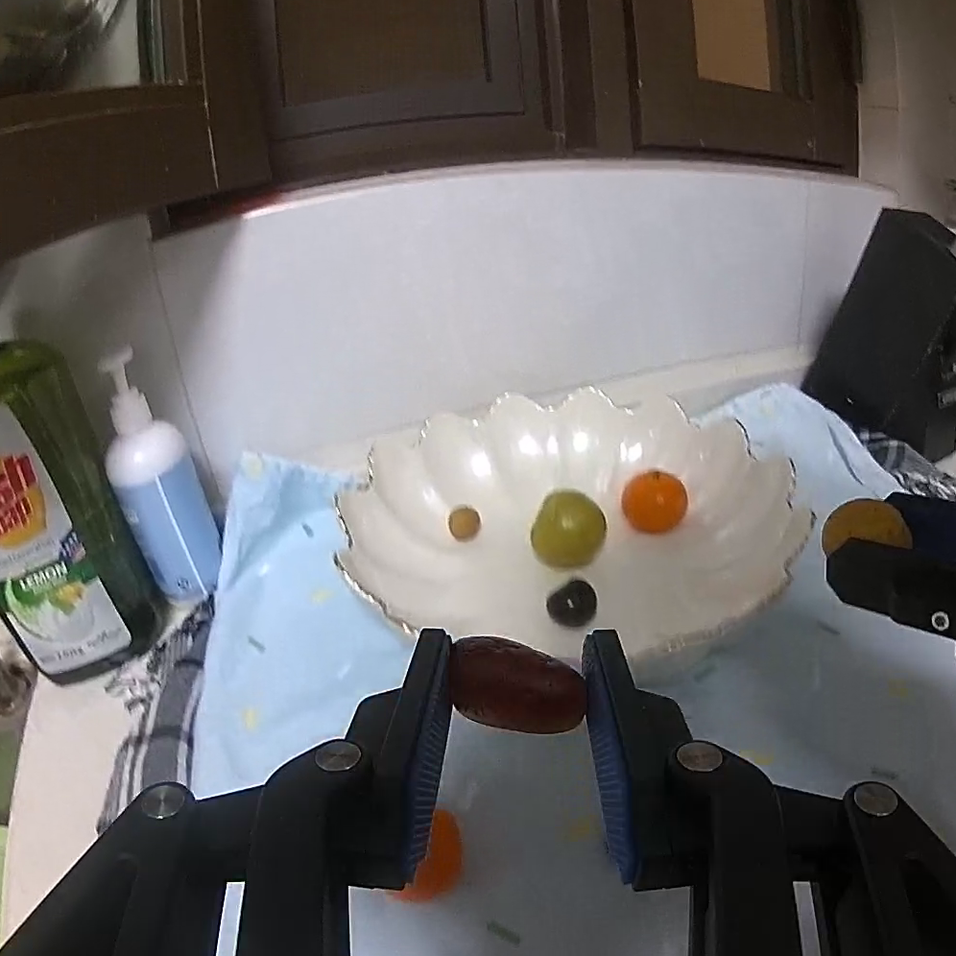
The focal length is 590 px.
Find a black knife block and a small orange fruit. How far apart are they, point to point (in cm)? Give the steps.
Black knife block: pixel (905, 322), depth ≈ 42.8 cm
Small orange fruit: pixel (655, 499), depth ≈ 39.4 cm
Difference in the image plane ≈ 29.9 cm
Depth difference = 42.8 − 39.4 = 3.4 cm
Straight-line distance = √(difference in the image plane² + depth difference²) = √(29.9² + 3.4²) = 30.1 cm
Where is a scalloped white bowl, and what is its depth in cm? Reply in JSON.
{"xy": [676, 590], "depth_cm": 35.5}
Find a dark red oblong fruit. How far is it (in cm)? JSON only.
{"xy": [511, 685], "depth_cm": 11.2}
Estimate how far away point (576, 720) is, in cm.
11.6
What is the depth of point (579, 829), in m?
0.234
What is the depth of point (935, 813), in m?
0.202
